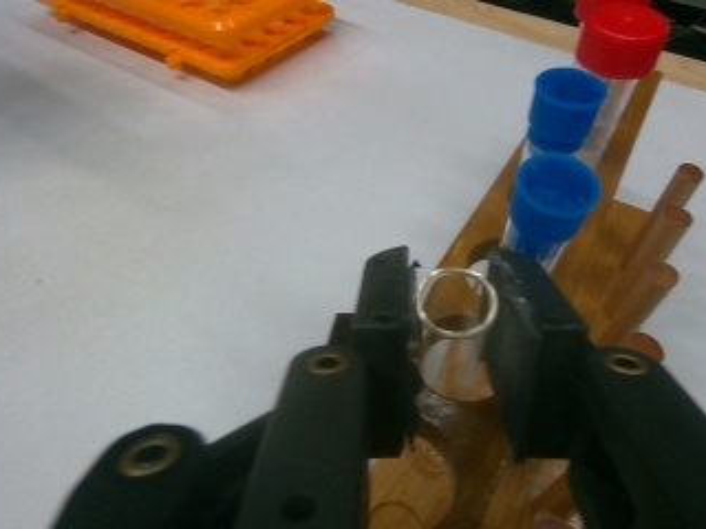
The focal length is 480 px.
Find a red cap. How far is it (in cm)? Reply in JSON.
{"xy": [623, 36], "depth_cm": 11.7}
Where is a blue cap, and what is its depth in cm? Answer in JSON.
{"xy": [568, 98], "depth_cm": 11.3}
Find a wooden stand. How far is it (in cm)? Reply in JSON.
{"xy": [455, 486], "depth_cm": 8.7}
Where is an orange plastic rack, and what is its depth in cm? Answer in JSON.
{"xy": [217, 38], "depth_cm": 30.9}
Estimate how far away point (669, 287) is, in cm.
14.0
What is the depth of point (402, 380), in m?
0.078
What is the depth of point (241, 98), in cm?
33.4
